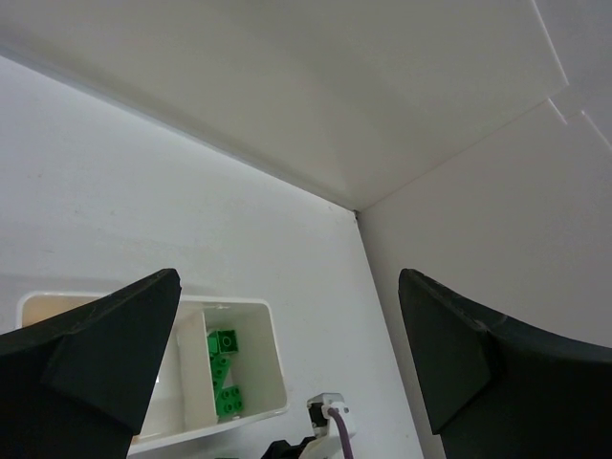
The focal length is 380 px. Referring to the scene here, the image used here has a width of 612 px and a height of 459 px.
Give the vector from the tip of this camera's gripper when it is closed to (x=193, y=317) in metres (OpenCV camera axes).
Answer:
(-0.135, 0.086, 0.310)

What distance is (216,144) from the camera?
2.355 ft

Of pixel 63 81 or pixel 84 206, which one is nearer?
pixel 84 206

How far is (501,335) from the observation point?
0.079 metres

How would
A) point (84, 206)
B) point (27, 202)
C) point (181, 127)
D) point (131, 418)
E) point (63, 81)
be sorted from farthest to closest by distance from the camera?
point (181, 127) > point (63, 81) > point (84, 206) > point (27, 202) > point (131, 418)

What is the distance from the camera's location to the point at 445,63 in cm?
64.8

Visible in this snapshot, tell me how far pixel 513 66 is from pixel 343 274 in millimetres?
525

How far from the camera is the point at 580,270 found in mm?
677

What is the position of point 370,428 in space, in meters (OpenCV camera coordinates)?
(0.113, 0.353, 0.676)

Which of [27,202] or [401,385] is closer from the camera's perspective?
[27,202]

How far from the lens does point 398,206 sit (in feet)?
3.266

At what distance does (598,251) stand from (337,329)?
496mm

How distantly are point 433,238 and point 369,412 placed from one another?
0.426m

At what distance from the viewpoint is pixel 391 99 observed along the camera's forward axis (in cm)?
70.6

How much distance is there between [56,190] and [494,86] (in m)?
0.759

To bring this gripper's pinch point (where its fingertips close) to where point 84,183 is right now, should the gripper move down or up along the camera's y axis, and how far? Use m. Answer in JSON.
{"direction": "up", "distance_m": 0.085}

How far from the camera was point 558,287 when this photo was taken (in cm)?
69.5

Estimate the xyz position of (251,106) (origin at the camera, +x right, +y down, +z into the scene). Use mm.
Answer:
(-102, -227, 662)

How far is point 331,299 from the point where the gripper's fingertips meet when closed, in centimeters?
63.1

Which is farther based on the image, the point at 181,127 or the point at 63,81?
the point at 181,127

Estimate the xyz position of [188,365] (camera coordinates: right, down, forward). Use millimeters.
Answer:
(-145, 159, 453)

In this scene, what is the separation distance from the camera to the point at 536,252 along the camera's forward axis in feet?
2.407

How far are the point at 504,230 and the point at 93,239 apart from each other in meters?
0.757

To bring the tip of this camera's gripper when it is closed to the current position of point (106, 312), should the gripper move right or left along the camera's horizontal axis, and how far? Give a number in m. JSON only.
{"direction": "left", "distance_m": 0.045}

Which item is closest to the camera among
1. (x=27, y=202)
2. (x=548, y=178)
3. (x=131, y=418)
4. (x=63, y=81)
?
(x=131, y=418)

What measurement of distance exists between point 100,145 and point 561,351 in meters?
0.600

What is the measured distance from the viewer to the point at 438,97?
0.719 meters
